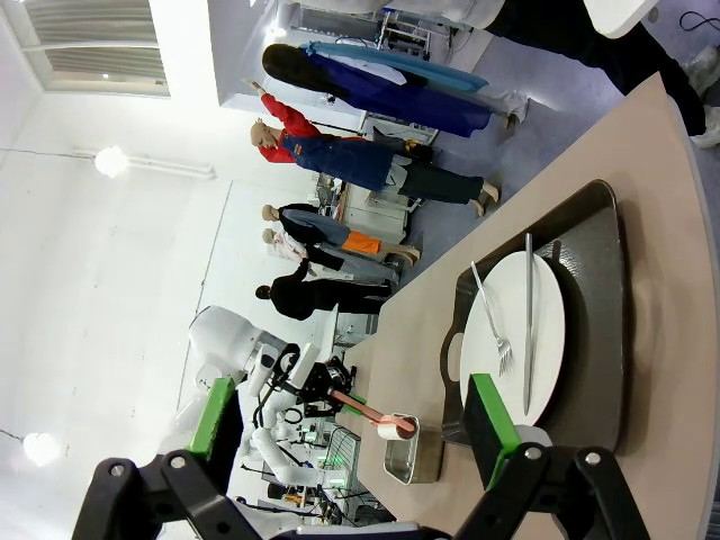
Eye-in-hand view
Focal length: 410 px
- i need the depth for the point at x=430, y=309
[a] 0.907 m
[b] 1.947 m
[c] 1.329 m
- [a]
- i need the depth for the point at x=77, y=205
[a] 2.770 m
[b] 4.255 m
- [b]
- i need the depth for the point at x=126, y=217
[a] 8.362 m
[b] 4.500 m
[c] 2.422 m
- [b]
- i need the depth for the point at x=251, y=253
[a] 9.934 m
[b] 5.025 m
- [b]
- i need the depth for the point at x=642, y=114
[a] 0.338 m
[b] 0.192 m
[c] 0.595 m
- [a]
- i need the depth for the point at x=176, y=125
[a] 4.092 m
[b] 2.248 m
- [a]
